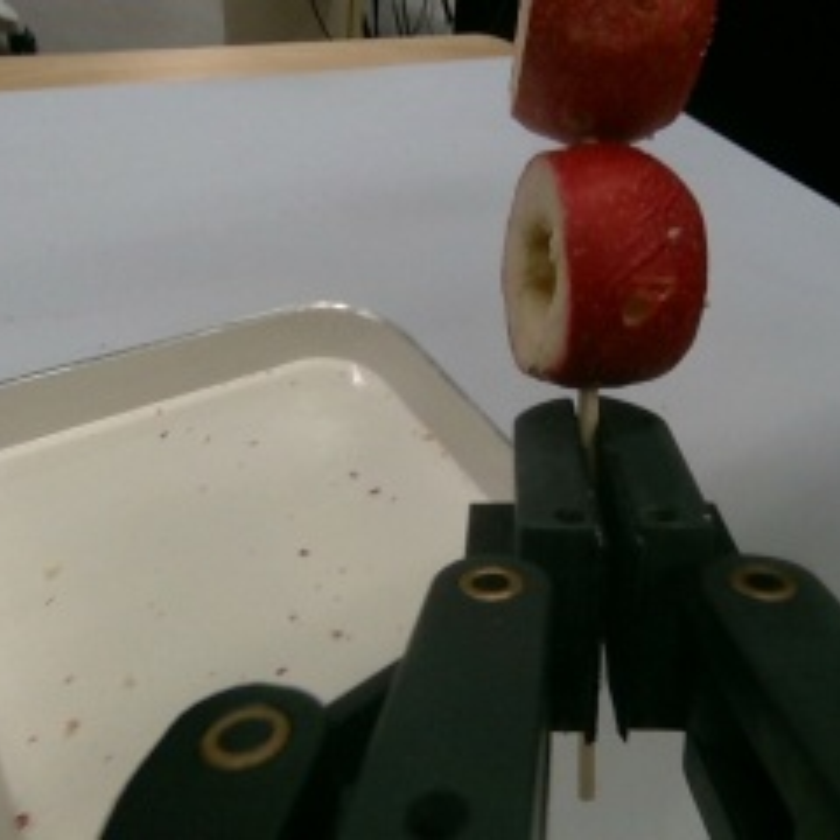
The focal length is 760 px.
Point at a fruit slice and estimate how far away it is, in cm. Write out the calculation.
Pixel: (603, 236)
Edges: (603, 145), (603, 383)
Apparent span = 383 - 145 = 238 px
Physical span ≈ 2.7 cm
Distance from the camera = focal length · physical span / apparent span = 760 · 2.7 / 238 = 8.6 cm
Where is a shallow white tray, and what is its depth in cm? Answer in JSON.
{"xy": [166, 516], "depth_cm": 20.4}
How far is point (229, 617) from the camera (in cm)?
18.7
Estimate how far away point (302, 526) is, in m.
0.211
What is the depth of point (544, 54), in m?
0.087
